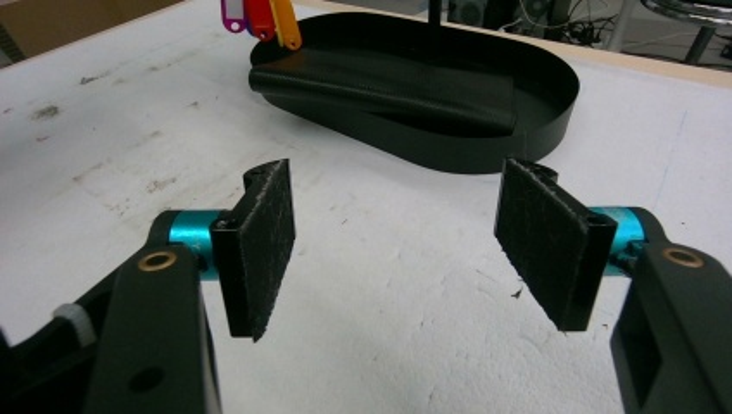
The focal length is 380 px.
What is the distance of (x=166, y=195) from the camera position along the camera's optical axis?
0.267 m

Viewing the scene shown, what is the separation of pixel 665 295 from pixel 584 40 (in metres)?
2.000

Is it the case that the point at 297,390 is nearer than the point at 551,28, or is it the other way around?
the point at 297,390

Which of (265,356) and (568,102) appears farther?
(568,102)

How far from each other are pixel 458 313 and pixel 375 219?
0.250 ft

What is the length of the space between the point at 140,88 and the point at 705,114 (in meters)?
0.507

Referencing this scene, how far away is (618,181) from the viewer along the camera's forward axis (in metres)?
0.235

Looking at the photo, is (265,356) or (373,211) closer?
(265,356)

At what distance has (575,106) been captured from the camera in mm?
299

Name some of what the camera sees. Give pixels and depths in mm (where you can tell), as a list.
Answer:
- tags [261,19]
- tray [555,104]: 294 mm

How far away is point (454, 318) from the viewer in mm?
182

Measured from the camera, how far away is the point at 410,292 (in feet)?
0.637

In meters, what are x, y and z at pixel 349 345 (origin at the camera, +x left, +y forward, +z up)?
(0.007, 0.177, -0.066)

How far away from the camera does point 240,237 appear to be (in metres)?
0.074

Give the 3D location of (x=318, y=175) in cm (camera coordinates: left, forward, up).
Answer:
(3.3, 26.6, 2.2)

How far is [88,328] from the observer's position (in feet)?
0.220

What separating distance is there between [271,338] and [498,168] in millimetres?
173

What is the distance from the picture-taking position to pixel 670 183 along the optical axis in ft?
0.756
